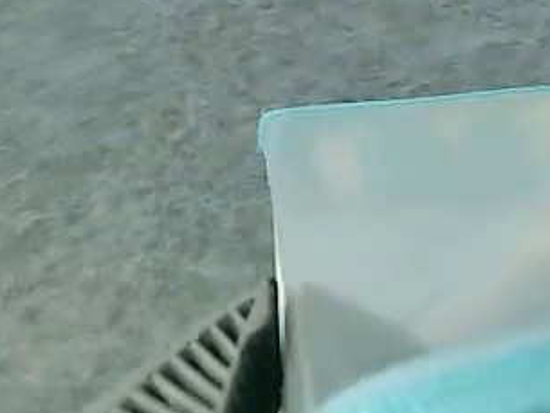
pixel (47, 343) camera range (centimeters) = 24.6
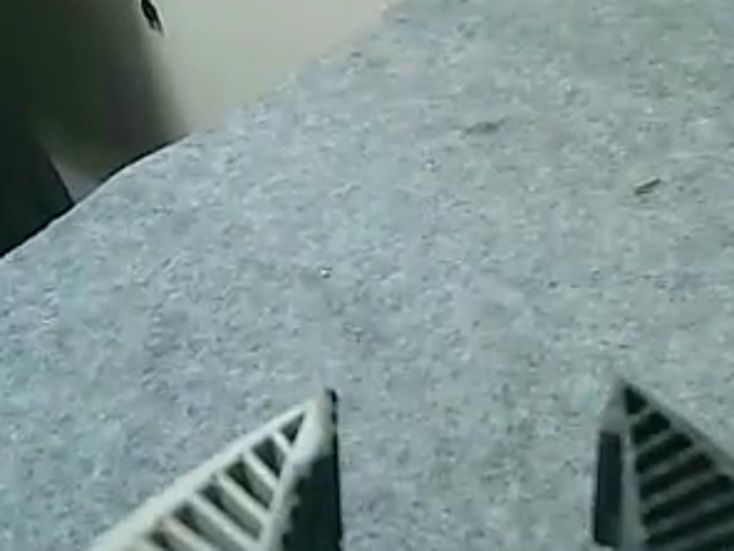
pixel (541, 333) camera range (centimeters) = 28.4
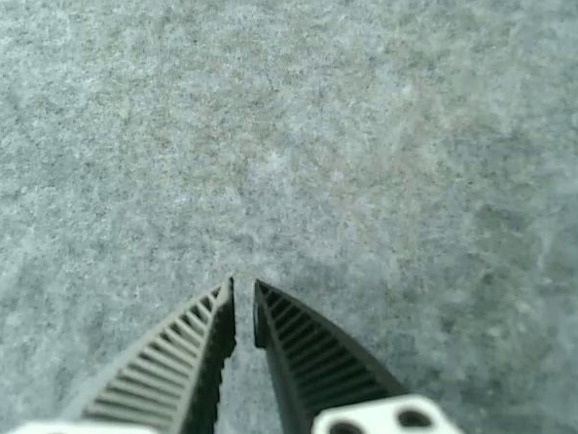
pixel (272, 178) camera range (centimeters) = 17.4
